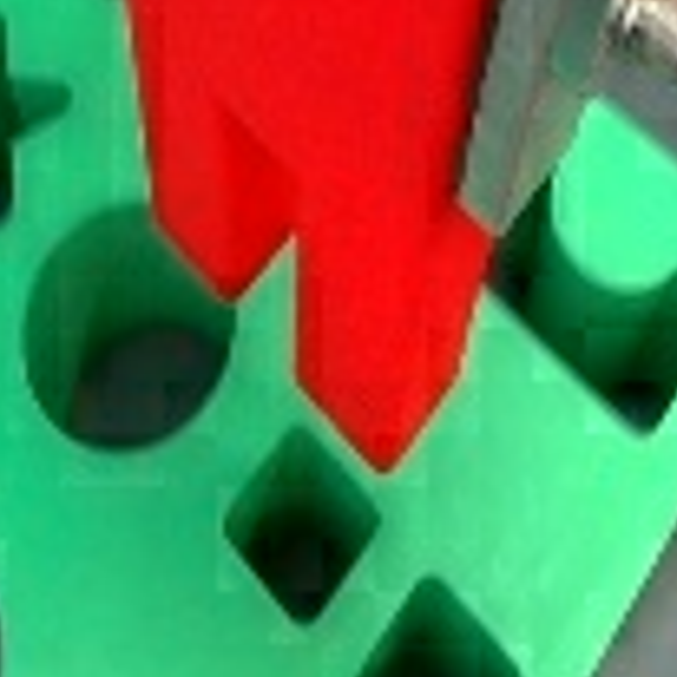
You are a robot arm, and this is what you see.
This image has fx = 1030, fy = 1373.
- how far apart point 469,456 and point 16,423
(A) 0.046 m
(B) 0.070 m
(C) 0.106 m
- (C) 0.106 m
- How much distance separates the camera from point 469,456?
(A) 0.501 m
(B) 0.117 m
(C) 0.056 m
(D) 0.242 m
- (D) 0.242 m
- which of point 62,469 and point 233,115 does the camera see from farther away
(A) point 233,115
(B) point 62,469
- (B) point 62,469
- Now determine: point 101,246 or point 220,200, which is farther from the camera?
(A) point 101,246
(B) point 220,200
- (A) point 101,246
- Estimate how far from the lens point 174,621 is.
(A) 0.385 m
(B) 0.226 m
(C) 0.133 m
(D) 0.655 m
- (B) 0.226 m
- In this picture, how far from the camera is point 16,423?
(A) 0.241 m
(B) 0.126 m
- (A) 0.241 m
